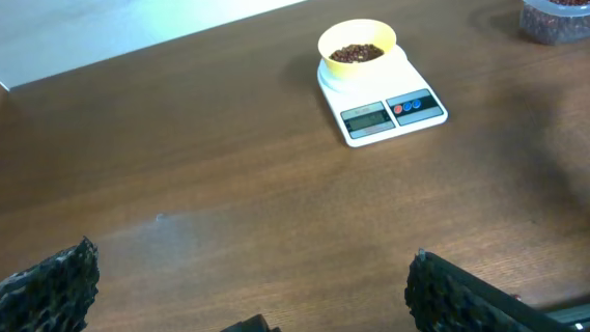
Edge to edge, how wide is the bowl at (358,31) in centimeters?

Approximately 11.8 cm.

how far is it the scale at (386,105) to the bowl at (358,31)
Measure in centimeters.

Approximately 14.6 cm.

